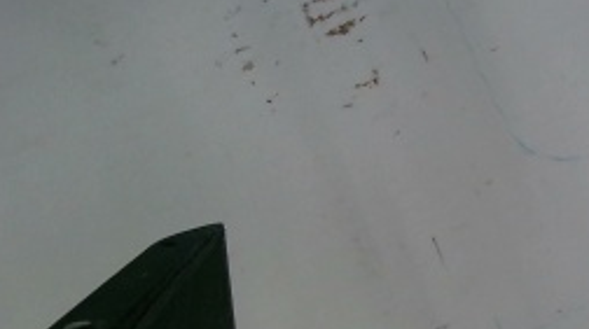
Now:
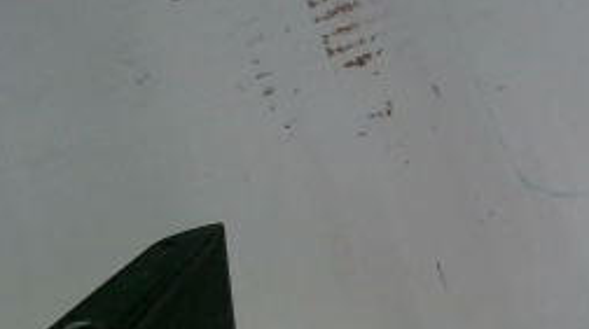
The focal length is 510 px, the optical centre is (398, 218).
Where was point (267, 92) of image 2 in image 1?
[247, 66]
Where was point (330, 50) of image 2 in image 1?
[311, 19]
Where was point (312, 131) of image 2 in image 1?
[295, 105]
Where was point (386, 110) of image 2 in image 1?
[373, 79]
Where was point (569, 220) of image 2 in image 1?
[572, 186]
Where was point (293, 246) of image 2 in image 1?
[281, 226]
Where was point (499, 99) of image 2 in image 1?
[492, 61]
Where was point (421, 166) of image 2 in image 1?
[413, 137]
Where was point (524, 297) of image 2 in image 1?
[527, 269]
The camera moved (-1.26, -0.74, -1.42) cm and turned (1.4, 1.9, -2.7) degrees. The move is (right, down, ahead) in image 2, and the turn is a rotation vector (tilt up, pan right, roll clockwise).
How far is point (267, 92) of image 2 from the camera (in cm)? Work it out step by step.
Same point in image 1: (247, 66)
Lens distortion: small
Corrected for the turn = (247, 66) rotated by (-1.4, -1.9, 2.7) degrees = (237, 71)
Shift in x = 237 - 267 = -30 px
Pixels from centre = 237 - 398 = -161 px
Depth = (focal length * move right - pixels from centre * move ahead) / shift = (510 * (-1.26) - (-161) * (-1.42)) / (-30) = (-642.6 - 228.62) / (-30) = -871.22 / (-30) = 29.0 cm
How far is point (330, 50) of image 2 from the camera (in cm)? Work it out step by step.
Same point in image 1: (311, 19)
Lens distortion: small
Corrected for the turn = (311, 19) rotated by (-1.4, -1.9, 2.7) degrees = (304, 28)
Shift in x = 304 - 330 = -26 px
Pixels from centre = 304 - 398 = -94 px
Depth = (focal length * move right - pixels from centre * move ahead) / shift = (510 * (-1.26) - (-94) * (-1.42)) / (-26) = (-642.6 - 133.48) / (-26) = -776.08 / (-26) = 29.8 cm
